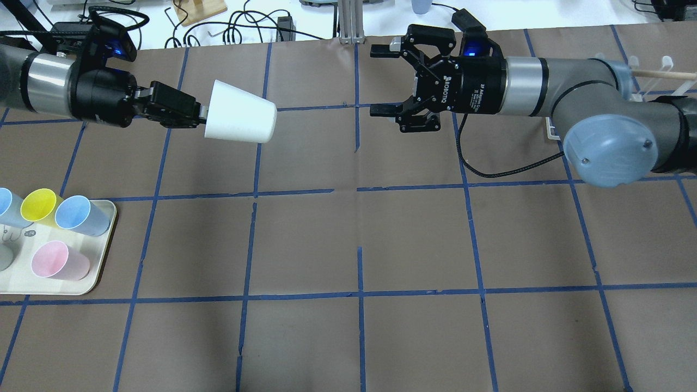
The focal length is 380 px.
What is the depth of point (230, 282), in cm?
81.0
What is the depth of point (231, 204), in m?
0.889
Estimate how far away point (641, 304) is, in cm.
74.8
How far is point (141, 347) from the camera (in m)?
0.767
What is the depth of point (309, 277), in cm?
80.5
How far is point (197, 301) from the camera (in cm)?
79.9
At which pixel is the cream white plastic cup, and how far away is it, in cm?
(7, 249), 85.5 cm
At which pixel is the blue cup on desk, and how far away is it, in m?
(420, 7), 1.187 m
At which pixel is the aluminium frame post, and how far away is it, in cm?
(350, 11), 97.0 cm
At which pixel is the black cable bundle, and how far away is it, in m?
(246, 12), 1.247 m
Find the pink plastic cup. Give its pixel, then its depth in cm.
(55, 259), 81.3 cm
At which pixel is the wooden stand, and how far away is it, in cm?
(196, 10), 125.8 cm
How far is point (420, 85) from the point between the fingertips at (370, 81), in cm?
6.8
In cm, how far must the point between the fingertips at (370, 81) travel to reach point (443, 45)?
10.9
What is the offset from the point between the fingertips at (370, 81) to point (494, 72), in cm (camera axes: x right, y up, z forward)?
15.0, -0.4, -5.3
